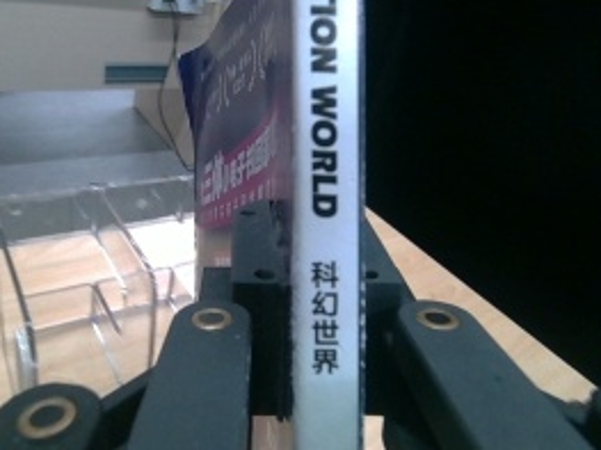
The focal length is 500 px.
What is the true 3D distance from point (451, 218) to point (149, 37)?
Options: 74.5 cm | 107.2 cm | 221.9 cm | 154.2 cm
107.2 cm

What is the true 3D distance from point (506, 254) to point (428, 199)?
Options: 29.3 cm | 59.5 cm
29.3 cm

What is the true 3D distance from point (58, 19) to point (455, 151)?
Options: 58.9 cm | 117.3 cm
117.3 cm

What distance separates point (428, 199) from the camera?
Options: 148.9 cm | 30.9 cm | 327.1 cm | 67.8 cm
148.9 cm

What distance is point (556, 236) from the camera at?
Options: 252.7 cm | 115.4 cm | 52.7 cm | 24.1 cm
115.4 cm

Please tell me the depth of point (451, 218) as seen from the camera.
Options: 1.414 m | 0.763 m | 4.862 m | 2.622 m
1.414 m

